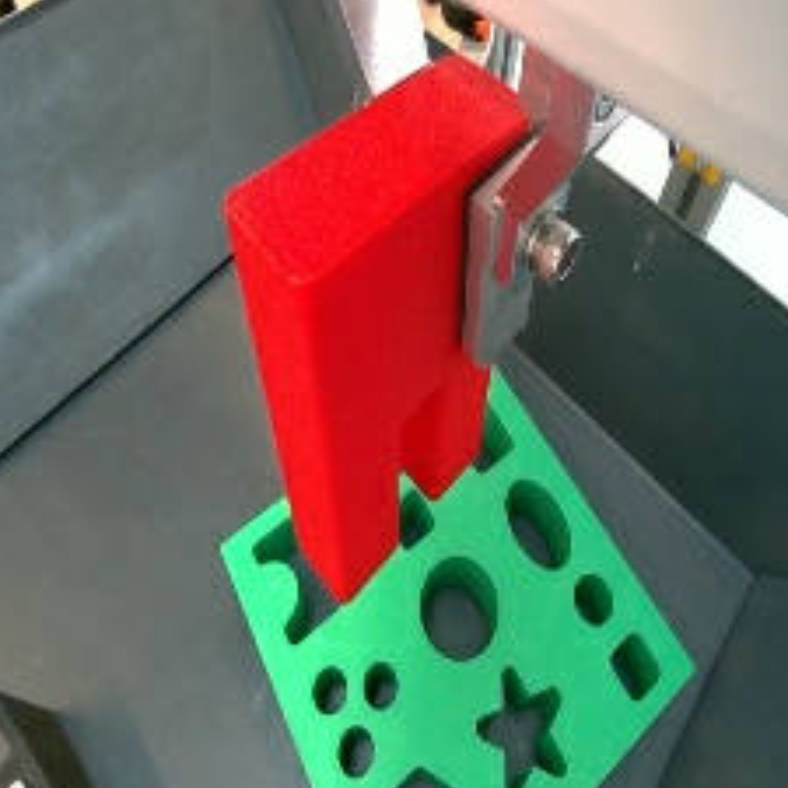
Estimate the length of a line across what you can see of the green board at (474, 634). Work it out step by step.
True size ≈ 23.0 cm
Opposite edges: (296, 738), (617, 552)
Apparent size = √((617 − 296)² + (738 − 552)²) = 371 px
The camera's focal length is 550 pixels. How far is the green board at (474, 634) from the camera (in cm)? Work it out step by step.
Depth = focal length × true size / apparent size = 550 × 23.0 / 371 = 34.1 cm
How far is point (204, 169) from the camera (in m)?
0.521
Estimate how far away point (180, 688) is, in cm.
38.5
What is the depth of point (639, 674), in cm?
37.5
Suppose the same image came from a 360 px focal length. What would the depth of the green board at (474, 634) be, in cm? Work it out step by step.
Depth = focal length × true size / apparent size = 360 × 23.0 / 371 = 22.3 cm
